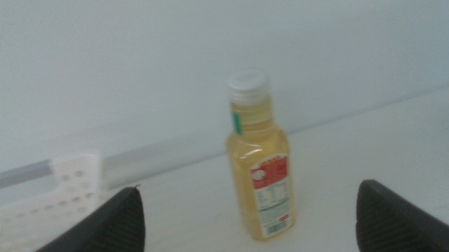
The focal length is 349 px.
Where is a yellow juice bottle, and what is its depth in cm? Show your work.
Position in the image: (258, 166)
Endpoints: (229, 161), (289, 149)
Span in pixels = sqrt((289 - 229)^2 + (161 - 149)^2) = 61 px
True span: about 6.1 cm
Distance from the camera = focal length * true span / span in pixels = 349 * 6.1 / 61 = 34.9 cm
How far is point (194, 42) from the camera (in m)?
0.462
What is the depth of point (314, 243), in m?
0.407
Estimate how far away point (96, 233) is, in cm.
8.4
